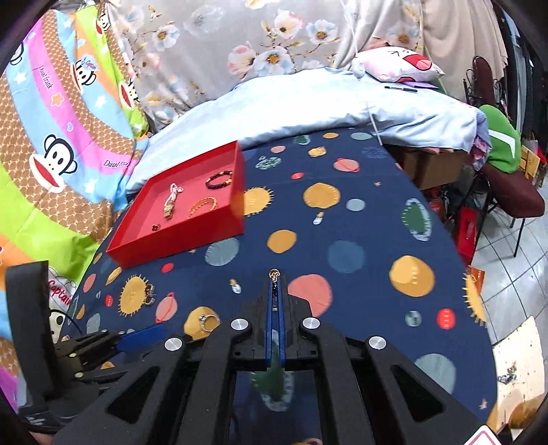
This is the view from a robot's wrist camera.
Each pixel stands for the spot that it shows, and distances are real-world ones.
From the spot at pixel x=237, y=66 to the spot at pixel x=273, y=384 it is 130.5cm.
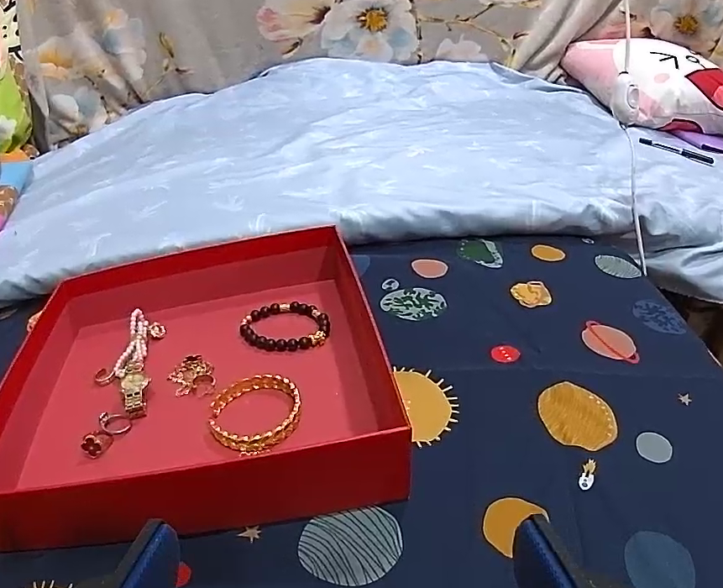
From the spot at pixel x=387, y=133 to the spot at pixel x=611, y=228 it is 37.7cm.
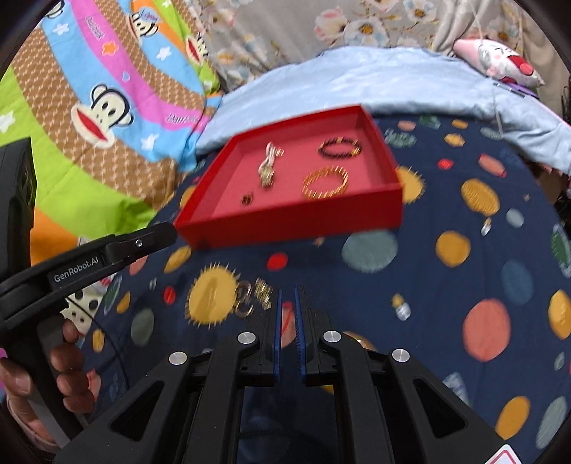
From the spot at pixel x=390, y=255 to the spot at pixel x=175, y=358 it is 17.4cm.
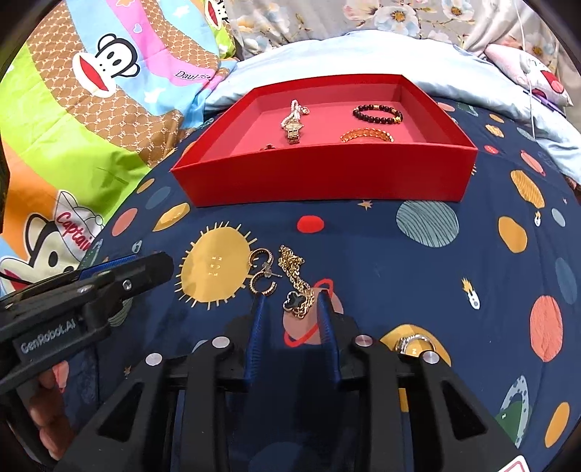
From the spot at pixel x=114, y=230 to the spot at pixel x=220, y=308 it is 22.6cm.
